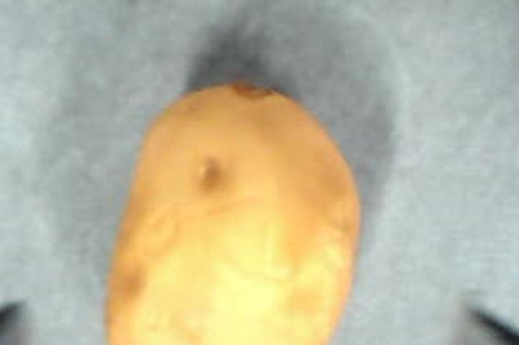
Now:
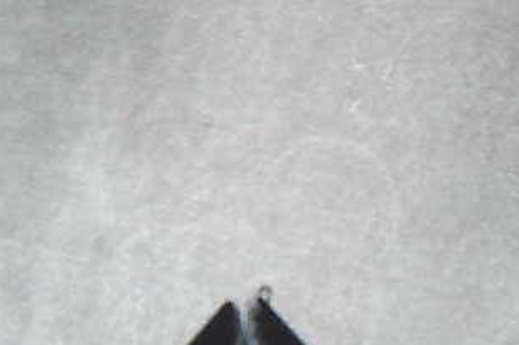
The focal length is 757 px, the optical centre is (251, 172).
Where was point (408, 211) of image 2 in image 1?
[419, 84]
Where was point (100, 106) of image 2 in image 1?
out of view
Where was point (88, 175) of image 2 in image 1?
out of view
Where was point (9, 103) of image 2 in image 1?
out of view
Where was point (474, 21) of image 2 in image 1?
out of view
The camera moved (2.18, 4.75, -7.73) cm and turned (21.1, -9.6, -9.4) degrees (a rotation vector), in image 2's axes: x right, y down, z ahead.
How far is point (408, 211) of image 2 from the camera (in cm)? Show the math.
Match in image 1: (419, 84)
Lens distortion: small
Without the rotation = (419, 84) rotated by (-21.1, 9.6, 9.4) degrees = (557, 413)
Shift in y = 413 − 211 = 202 px
Pixels from centre = 413 − 172 = 241 px
Depth = (focal length × move down − pixels from centre × move ahead) / shift = (757 × 4.75 − 241 × (-7.73)) / 202 = (3595.75 − (-1862.93)) / 202 = 5458.68 / 202 = 27.0 cm
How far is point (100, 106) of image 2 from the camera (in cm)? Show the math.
Match in image 1: out of view, so can't triangulate
Estimated depth ≈ 30.2 cm
